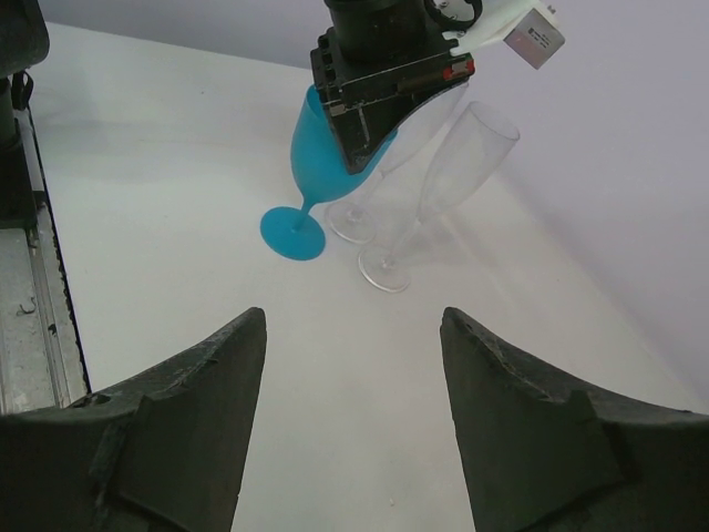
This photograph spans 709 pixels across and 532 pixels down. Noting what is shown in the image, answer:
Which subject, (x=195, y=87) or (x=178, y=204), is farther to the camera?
(x=195, y=87)

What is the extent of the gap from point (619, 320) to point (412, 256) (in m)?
0.385

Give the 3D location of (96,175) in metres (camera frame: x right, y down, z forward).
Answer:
(-0.253, -0.087, 0.415)

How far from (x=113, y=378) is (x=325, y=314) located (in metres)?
0.191

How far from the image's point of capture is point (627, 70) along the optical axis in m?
0.653

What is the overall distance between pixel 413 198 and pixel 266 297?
0.315 metres

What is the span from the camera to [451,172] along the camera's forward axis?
0.392 meters

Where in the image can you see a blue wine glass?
[320, 155]

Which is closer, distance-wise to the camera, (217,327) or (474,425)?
(474,425)

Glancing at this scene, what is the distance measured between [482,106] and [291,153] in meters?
0.175

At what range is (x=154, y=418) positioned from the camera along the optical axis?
0.219ft

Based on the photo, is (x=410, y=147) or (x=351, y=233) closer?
(x=410, y=147)

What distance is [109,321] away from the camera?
1.087 ft

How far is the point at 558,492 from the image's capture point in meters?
0.067

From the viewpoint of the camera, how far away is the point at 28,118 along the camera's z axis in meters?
0.422

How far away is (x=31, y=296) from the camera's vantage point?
318 millimetres

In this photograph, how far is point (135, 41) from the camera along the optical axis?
589 mm

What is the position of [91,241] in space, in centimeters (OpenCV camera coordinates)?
(-22.9, -2.1, 36.9)
